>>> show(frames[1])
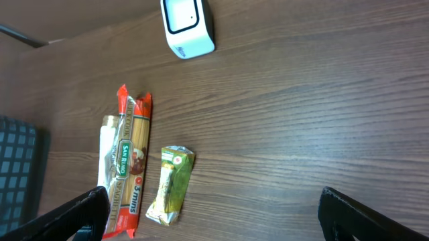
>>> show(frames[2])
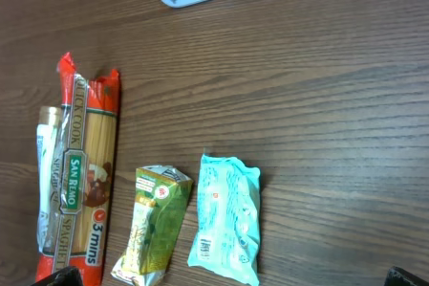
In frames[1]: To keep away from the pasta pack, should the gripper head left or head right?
Right.
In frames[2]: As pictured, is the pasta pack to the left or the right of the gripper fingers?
Left.
